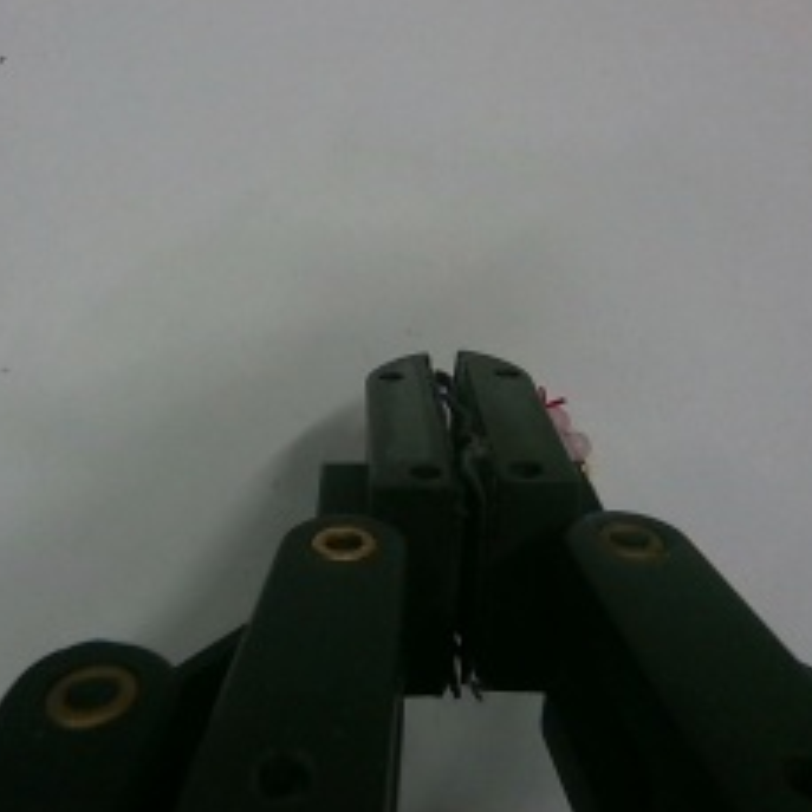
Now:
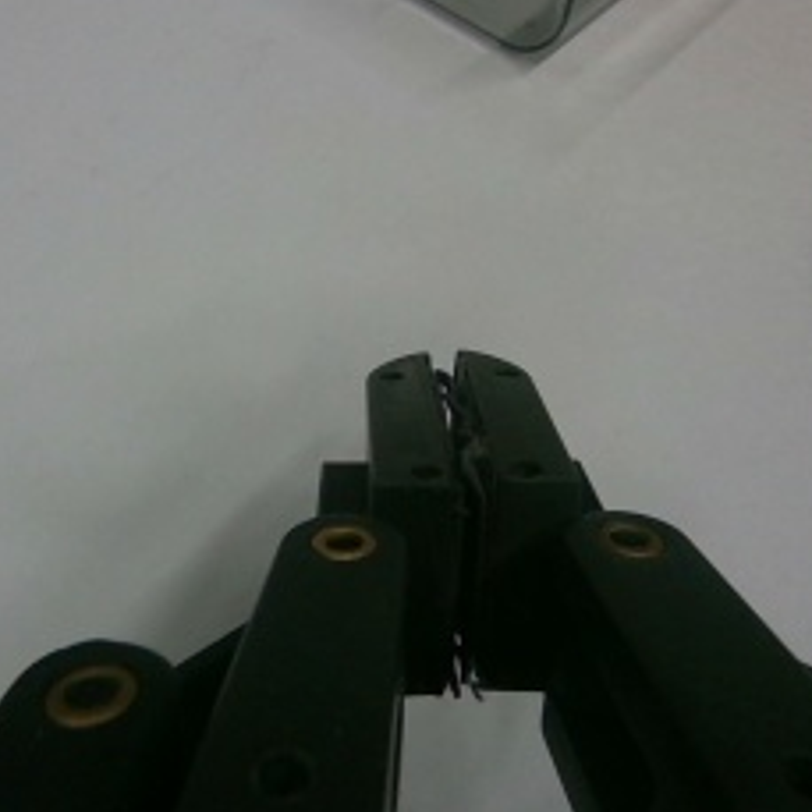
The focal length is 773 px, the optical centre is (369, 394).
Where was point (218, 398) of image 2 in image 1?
[308, 148]
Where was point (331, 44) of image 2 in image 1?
out of view
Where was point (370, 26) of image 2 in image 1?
out of view
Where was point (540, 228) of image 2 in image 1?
[675, 4]
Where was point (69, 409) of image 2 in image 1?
[144, 148]
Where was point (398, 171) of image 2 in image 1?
out of view
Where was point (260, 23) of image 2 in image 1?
out of view
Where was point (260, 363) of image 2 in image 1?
[356, 116]
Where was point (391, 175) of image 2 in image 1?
out of view
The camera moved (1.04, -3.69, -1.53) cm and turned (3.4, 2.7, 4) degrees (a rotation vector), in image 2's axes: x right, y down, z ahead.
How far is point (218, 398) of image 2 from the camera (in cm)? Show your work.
In image 1: (308, 148)
Lens distortion: small
Corrected for the turn = (308, 148) rotated by (-3.4, -2.7, -4) degrees = (257, 202)
Parallax in y = 202 - 398 = -196 px
Pixels from centre = 202 - 394 = -192 px
Depth = (focal length * move down - pixels from centre * move ahead) / parallax = (773 * (-3.69) - (-192) * (-1.53)) / (-196) = (-2852.37 - 293.76) / (-196) = -3146.13 / (-196) = 16.1 cm
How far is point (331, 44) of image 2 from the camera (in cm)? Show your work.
In image 1: out of view, so can't triangulate
Estimated depth ≈ 21.2 cm
